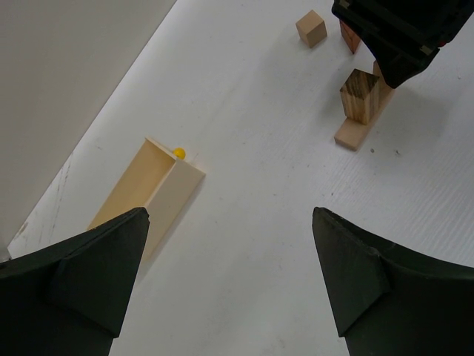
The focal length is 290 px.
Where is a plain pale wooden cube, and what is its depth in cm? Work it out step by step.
Position in the image: (312, 26)
Edge pixels: (302, 17), (321, 40)
Span in the image = √((321 - 302)² + (40 - 17)²) = 30 px
Physical span ≈ 4.1 cm
Distance from the camera = focal length × physical span / span in the image = 290 × 4.1 / 30 = 39.6 cm
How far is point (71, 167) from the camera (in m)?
0.58
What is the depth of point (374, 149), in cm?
35.0
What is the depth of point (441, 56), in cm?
34.6
